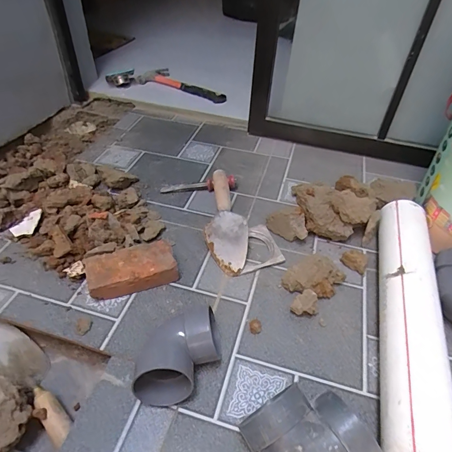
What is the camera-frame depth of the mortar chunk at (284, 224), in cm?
72.3
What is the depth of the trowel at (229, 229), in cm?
72.4
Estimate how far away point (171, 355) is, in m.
0.449
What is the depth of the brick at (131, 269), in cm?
62.6
